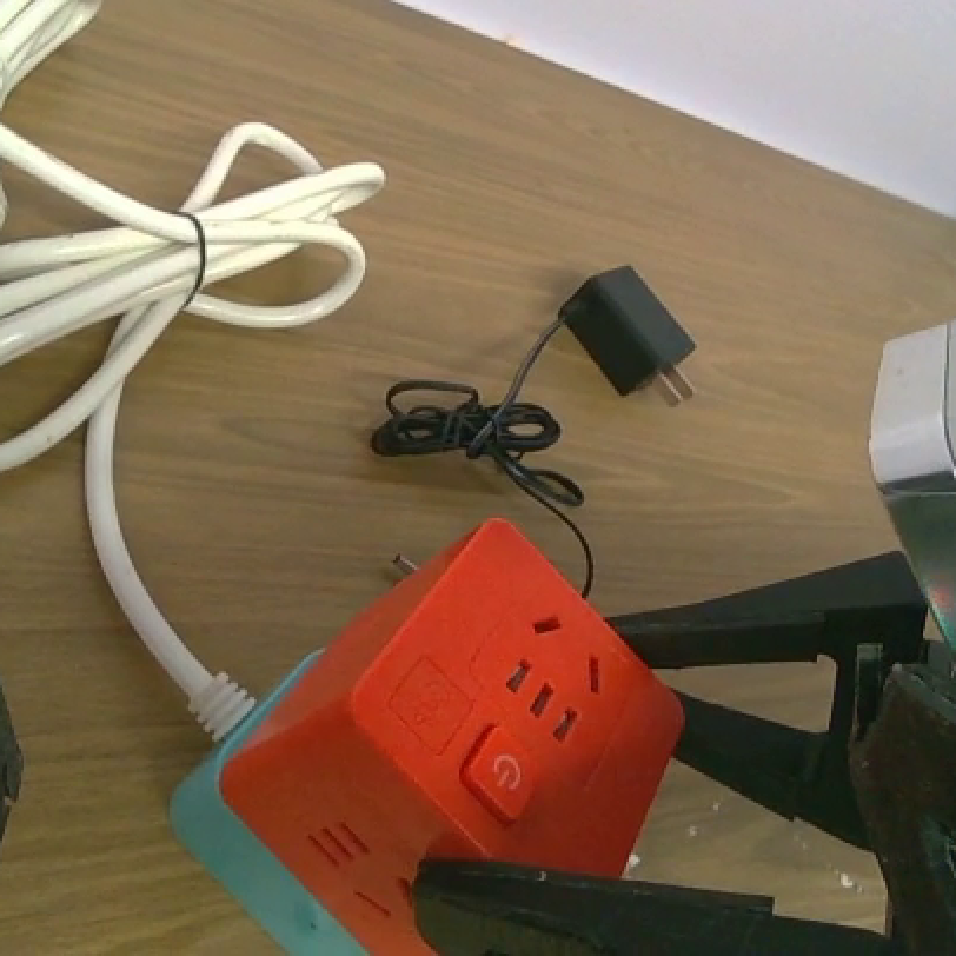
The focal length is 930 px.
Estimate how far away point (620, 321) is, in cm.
38.6
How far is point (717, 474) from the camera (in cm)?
40.1
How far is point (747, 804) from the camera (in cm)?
30.1
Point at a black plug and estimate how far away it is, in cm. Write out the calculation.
Pixel: (615, 319)
Edge pixels: (587, 283), (683, 400)
Size in pixels = √((683 − 587)² + (400 − 283)²) = 151 px
Real size ≈ 6.7 cm
Depth = focal length × real size / size in pixels = 930 × 6.7 / 151 = 41.3 cm
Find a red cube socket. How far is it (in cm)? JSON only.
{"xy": [474, 721], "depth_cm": 16.3}
